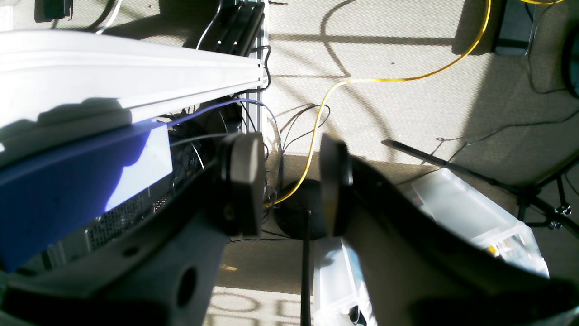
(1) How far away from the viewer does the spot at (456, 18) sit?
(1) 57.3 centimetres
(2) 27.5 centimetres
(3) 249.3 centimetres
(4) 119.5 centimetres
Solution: 1
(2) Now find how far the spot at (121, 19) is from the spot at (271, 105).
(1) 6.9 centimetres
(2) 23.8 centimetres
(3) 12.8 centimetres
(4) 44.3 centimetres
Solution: 4
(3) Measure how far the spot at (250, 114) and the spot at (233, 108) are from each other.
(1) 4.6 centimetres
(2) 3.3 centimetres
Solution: 1
